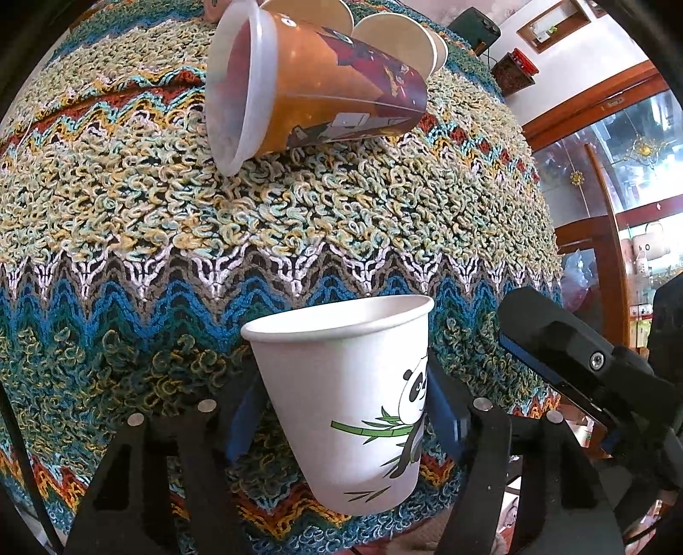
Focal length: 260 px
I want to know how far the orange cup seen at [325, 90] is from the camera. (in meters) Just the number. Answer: 0.083
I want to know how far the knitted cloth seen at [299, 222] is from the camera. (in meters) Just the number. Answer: 0.135
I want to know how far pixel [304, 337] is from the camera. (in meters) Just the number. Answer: 0.071
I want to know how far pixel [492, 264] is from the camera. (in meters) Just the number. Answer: 0.192
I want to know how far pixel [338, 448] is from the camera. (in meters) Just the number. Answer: 0.078
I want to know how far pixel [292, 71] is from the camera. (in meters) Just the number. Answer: 0.069
